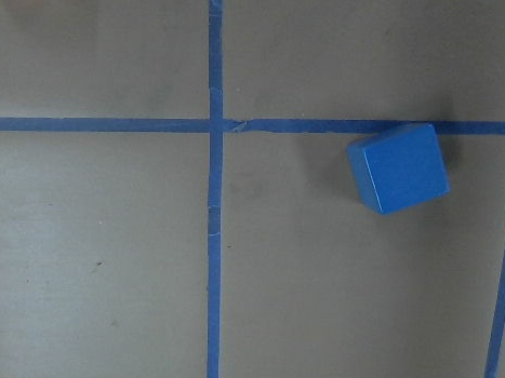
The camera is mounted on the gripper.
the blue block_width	6.2 centimeters
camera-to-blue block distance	33.9 centimeters
